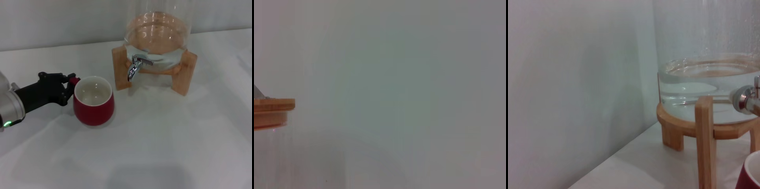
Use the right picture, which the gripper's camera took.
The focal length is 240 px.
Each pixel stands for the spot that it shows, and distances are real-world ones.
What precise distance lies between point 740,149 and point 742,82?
0.181 meters

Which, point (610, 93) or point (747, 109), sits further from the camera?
point (610, 93)

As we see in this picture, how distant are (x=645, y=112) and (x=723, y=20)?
241 mm

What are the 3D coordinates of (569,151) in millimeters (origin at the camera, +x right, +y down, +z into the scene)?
(-95, 86, 370)

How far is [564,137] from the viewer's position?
0.358m

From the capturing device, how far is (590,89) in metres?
0.385

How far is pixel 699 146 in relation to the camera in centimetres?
25.9

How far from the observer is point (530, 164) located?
1.059 ft

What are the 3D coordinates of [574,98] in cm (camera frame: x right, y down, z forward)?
(-8.6, 0.4, 36.2)

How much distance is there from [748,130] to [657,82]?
0.268 m

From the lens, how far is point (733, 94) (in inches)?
10.76

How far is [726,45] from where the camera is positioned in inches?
13.71

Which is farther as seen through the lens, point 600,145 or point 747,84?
point 600,145

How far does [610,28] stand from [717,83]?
0.206 metres

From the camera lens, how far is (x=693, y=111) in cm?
29.3

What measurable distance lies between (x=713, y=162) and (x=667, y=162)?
4.81 inches

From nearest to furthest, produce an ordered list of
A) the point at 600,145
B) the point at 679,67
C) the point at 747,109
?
1. the point at 747,109
2. the point at 679,67
3. the point at 600,145

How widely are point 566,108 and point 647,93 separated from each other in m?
0.202

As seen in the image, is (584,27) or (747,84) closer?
(747,84)

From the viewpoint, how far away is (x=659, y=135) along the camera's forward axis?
1.576ft

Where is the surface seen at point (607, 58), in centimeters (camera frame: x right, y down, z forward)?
(-4.1, -6.3, 40.2)

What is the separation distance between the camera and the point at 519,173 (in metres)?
0.313

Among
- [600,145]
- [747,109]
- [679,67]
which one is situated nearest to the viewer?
[747,109]
